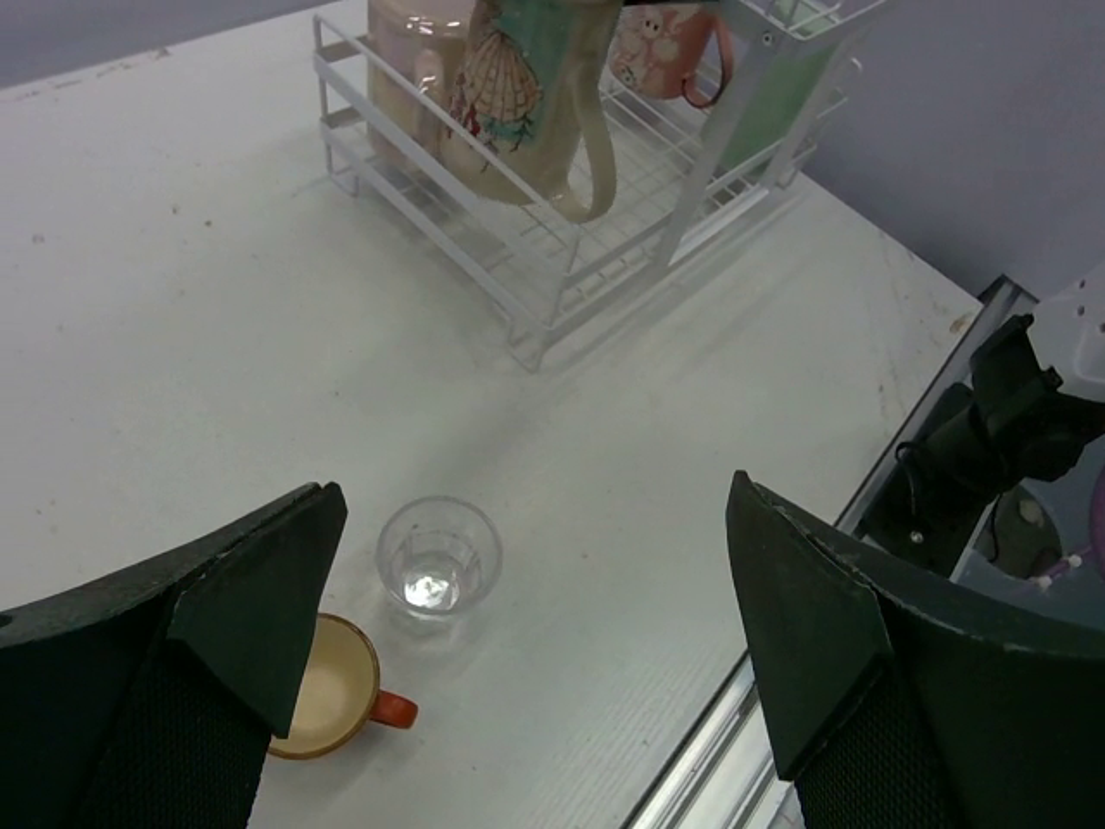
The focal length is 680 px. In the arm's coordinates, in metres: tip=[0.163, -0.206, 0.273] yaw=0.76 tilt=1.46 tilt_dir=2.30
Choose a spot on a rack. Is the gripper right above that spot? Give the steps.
Rack: at (549, 272)
Going straight down, the gripper lands at: (438, 743)
Gap right in the image ≈ 0.037 m
Gap up in the image ≈ 0.255 m
Image right, in the arm's axes = (cos(yaw), sin(yaw)) = (cos(0.76), sin(0.76)) = (0.725, 0.689)
Image up, in the arm's axes = (-sin(yaw), cos(yaw)) = (-0.689, 0.725)
Move = gap right × image right + gap up × image up = 0.037 × (0.725, 0.689) + 0.255 × (-0.689, 0.725) = (-0.149, 0.210) m
Target = tip + move = (0.163, -0.206) + (-0.149, 0.210) = (0.014, 0.004) m
Distance to move = √((-0.149)² + 0.210²) = 0.257 m
Lined up (within 0.02 m)? 0.257 ≥ 0.02, so no
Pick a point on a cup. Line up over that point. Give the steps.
Cup: at (524, 99)
Going straight down, the gripper lands at: (438, 743)
Gap right in the image ≈ 0.005 m
Gap up in the image ≈ 0.306 m
Image right, in the arm's axes = (cos(yaw), sin(yaw)) = (cos(0.76), sin(0.76)) = (0.725, 0.689)
Image up, in the arm's axes = (-sin(yaw), cos(yaw)) = (-0.689, 0.725)
Move = gap right × image right + gap up × image up = 0.005 × (0.725, 0.689) + 0.306 × (-0.689, 0.725) = (-0.207, 0.225) m
Target = tip + move = (0.163, -0.206) + (-0.207, 0.225) = (-0.044, 0.019) m
Distance to move = √((-0.207)² + 0.225²) = 0.306 m
Lined up to begin with (within 0.02 m)? 0.306 ≥ 0.02, so no
